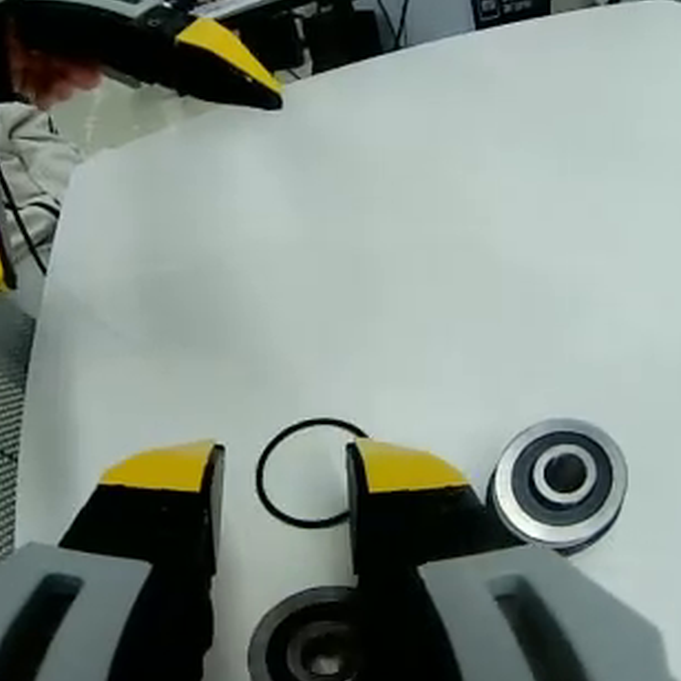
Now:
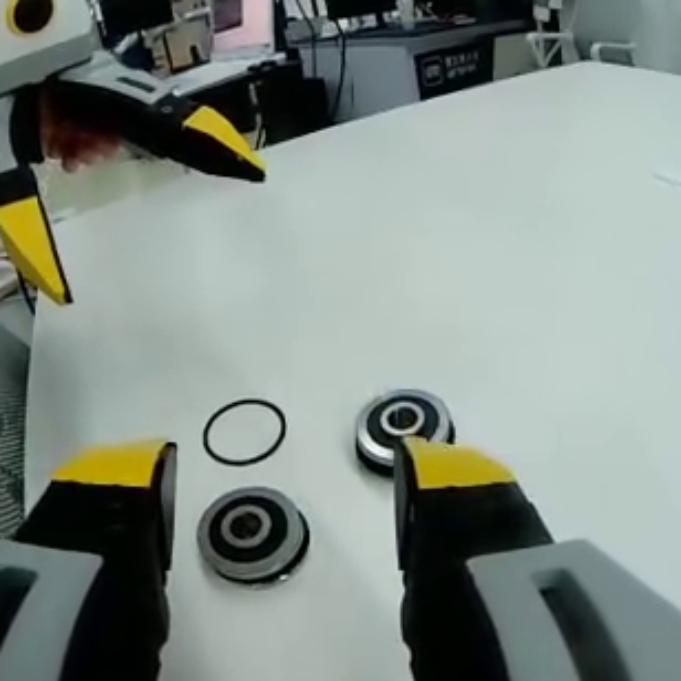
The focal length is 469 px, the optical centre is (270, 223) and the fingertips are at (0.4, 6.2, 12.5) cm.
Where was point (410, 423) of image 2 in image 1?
[579, 479]
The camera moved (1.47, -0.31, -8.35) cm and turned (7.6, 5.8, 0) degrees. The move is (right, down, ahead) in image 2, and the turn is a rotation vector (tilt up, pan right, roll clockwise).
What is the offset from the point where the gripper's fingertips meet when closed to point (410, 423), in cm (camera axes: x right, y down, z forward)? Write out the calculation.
Match in image 1: (579, 479)
Lens distortion: too large to triangulate
Depth by eye ≈ 17.9 cm
Right of the camera ≈ 5.9 cm
Down from the camera ≈ 8.4 cm
From the fingertips = (right, down, depth) - fingertips = (5.9, 8.4, 17.9) - (0.4, 6.2, 12.5) = (5.5, 2.2, 5.4) cm
Would closing now pinch that exact spot? no
